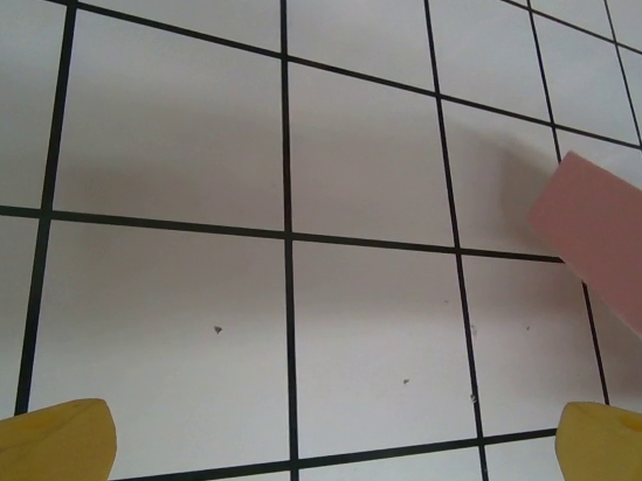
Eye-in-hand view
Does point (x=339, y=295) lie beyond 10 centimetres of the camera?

Yes.

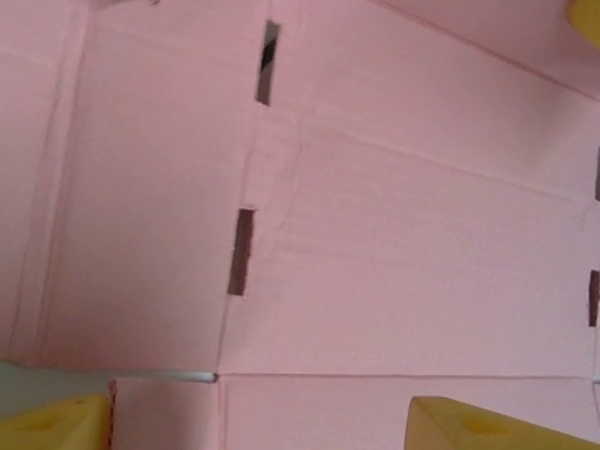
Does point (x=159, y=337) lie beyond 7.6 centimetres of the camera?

Yes.

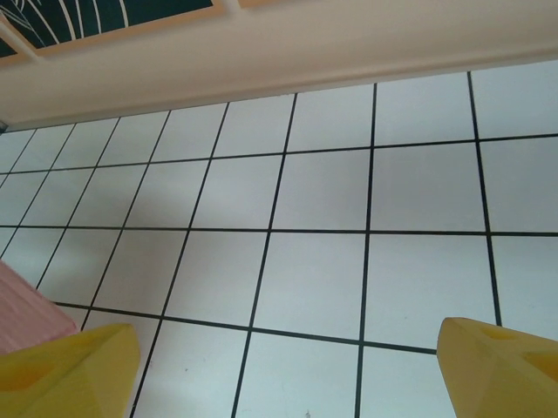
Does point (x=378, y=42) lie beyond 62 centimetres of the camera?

No.

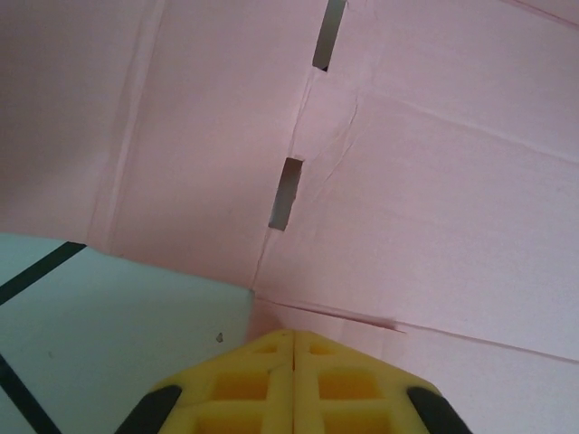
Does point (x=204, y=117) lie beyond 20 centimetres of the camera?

No.

